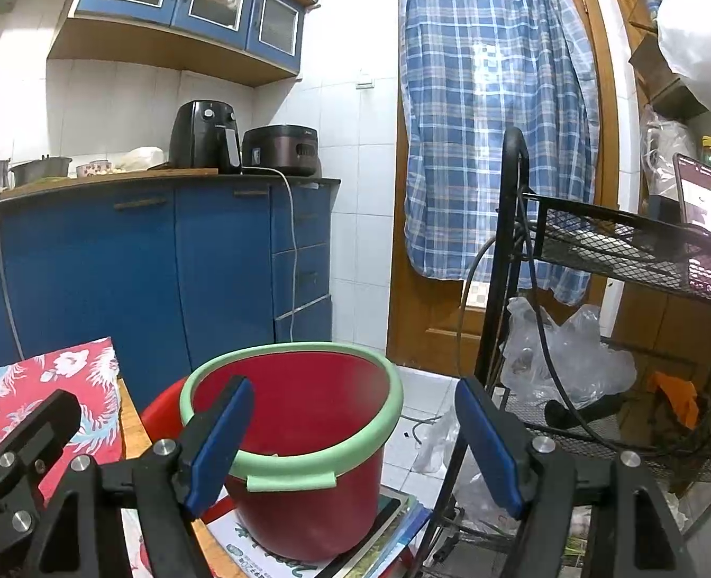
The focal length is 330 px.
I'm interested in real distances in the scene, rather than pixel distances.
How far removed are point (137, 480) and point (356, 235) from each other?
4.375 feet

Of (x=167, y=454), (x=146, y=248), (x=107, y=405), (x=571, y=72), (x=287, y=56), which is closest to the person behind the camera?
(x=167, y=454)

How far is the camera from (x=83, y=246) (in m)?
0.502

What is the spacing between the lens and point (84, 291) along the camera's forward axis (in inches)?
20.43

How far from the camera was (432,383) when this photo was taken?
1248 millimetres

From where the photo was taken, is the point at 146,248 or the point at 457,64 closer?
the point at 146,248

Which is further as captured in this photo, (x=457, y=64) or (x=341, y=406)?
(x=457, y=64)

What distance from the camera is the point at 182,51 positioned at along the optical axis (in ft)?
2.725

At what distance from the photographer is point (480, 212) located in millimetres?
1072

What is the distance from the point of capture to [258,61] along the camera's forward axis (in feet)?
3.476

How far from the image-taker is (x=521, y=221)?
10.16 inches

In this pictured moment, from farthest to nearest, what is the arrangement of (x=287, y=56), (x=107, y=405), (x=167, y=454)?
(x=287, y=56) > (x=107, y=405) > (x=167, y=454)

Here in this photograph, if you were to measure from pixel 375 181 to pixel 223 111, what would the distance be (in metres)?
0.653

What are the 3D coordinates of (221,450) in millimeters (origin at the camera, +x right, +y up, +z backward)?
(-38, -46, -79)

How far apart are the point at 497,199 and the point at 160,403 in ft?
3.681

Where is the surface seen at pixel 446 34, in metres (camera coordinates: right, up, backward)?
(0.339, 0.964, -0.916)

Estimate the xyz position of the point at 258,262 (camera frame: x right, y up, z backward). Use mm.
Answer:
(-315, 88, -1023)

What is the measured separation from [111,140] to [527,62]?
153.1cm

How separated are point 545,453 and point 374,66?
1439mm

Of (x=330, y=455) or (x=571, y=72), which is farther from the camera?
(x=571, y=72)

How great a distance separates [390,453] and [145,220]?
0.920m

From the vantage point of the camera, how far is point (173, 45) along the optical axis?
0.770m

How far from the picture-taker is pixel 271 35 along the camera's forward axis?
1.042m
